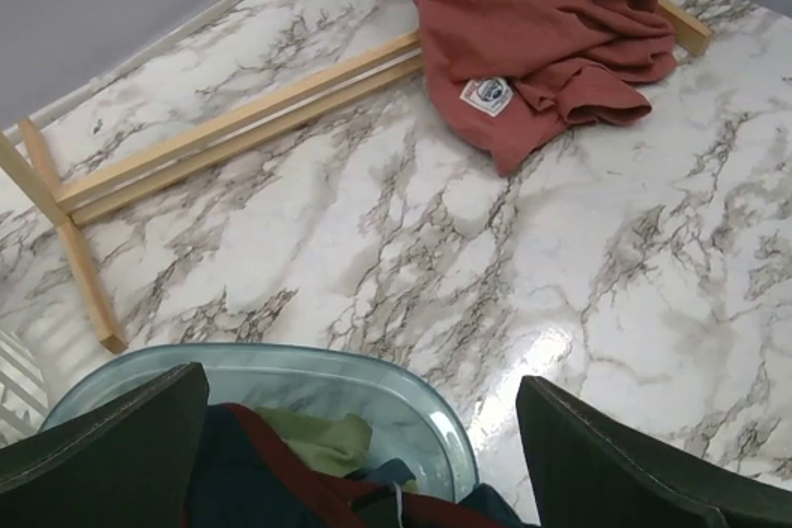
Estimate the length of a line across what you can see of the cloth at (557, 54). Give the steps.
Actual size: about 23.4 cm
Edges: (425, 64), (671, 46)
Size in the image = sqrt((671 - 425)^2 + (64 - 46)^2) = 247 px
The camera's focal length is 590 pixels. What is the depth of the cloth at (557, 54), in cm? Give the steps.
Depth = focal length * actual size / size in the image = 590 * 23.4 / 247 = 55.9 cm
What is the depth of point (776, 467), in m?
0.38
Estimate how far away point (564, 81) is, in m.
0.53
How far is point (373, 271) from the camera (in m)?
0.47
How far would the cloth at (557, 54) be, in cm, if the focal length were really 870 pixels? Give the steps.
Depth = focal length * actual size / size in the image = 870 * 23.4 / 247 = 82.4 cm
